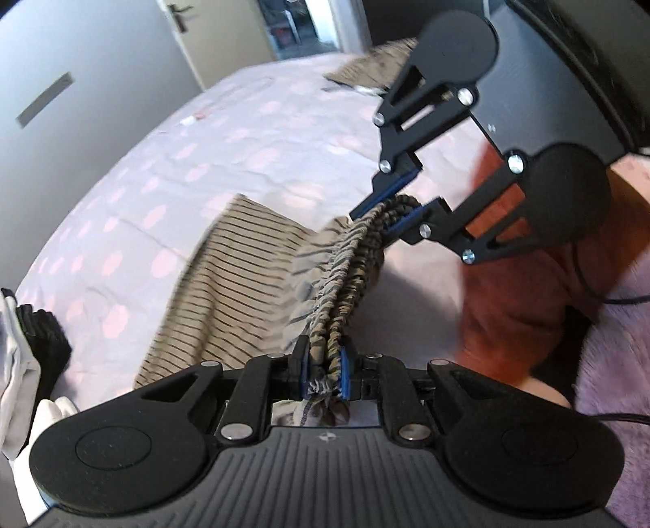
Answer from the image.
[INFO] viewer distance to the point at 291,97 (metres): 0.763
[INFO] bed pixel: 134,171
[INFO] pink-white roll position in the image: No pink-white roll in view
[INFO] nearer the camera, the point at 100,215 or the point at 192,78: point at 100,215
